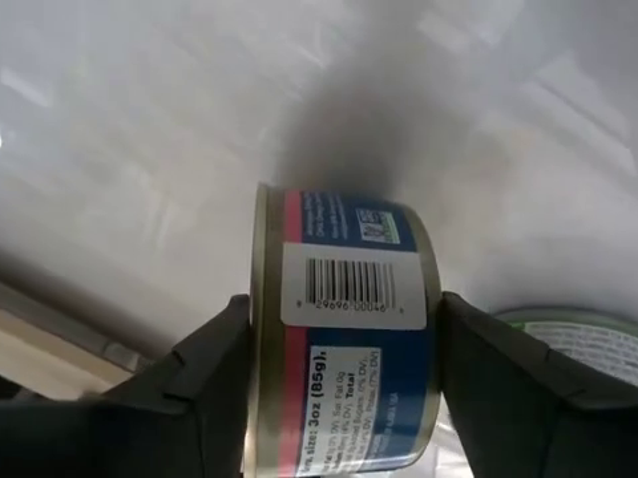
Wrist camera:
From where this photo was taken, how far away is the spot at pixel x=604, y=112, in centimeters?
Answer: Close to 11.2 cm.
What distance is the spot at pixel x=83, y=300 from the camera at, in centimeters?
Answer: 30.3 cm or so.
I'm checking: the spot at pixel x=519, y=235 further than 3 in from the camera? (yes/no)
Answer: yes
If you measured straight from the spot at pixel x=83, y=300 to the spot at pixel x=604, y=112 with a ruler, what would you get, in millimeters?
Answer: Roughly 319 mm.
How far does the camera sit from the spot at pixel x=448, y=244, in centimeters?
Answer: That's 16.3 cm.
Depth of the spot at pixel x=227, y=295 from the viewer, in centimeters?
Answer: 23.9 cm.
